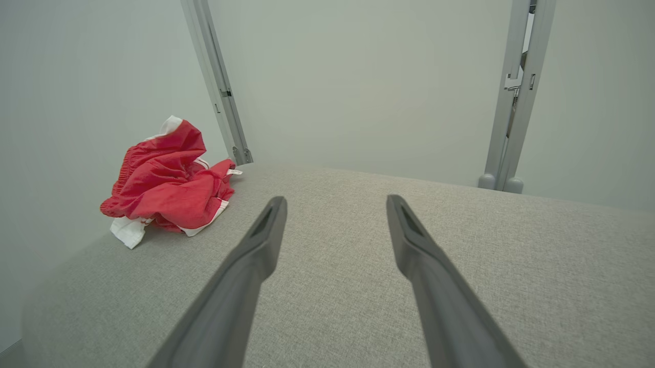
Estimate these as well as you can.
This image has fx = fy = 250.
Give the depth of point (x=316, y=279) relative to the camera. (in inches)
10.7 in

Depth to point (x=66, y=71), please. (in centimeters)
58.3 cm

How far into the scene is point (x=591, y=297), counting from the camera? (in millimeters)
212 mm

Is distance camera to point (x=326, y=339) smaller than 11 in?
yes

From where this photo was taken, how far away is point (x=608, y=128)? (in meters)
0.519 m

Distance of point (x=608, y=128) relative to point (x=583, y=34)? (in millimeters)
207 mm

